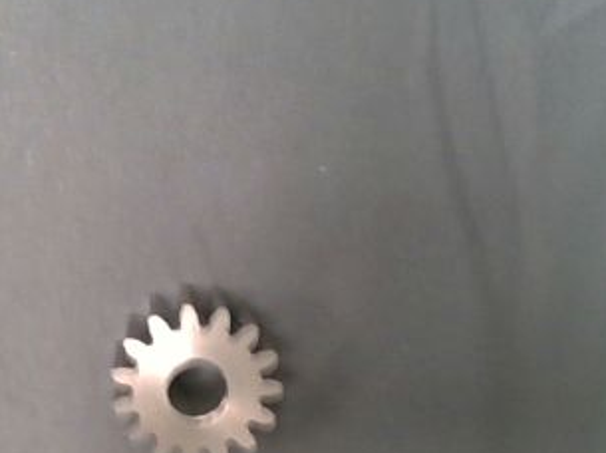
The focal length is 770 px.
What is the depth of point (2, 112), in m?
0.194
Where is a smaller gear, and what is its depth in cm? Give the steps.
Position in the image: (197, 388)
Edges: (123, 390), (277, 380)
Span in pixels = √((277 - 123)² + (390 - 380)²) = 154 px
Real span ≈ 3.9 cm
Distance = focal length × real span / span in pixels = 770 × 3.9 / 154 = 19.5 cm
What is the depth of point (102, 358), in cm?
20.9
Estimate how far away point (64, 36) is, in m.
0.190
